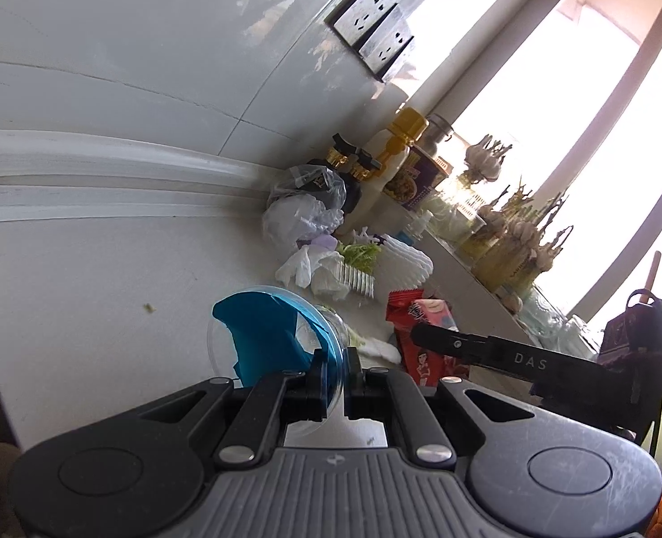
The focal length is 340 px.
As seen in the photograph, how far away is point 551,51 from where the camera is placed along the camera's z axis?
0.411 metres

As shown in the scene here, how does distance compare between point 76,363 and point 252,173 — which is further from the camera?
point 252,173

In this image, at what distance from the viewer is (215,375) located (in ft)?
0.578

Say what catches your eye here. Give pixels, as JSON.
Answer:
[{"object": "clear plastic cup", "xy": [274, 333]}]

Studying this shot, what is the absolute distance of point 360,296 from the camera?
36.0 centimetres

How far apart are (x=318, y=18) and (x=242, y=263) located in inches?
9.31

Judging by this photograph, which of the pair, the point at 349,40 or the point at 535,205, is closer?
the point at 349,40

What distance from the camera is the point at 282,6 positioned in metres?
0.201

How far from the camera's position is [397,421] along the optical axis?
7.0 centimetres

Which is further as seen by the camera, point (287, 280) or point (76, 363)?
point (287, 280)

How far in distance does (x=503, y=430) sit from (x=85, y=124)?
10.48 inches

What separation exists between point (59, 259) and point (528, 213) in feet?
1.847

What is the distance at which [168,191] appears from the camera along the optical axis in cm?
25.1

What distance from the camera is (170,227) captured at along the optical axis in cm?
25.6

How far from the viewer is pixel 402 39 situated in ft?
1.058

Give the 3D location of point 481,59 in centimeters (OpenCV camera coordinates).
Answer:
(27.8, -38.7, 47.2)

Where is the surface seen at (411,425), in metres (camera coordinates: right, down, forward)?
(0.018, 0.035, 0.067)

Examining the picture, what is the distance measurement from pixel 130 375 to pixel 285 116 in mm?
287
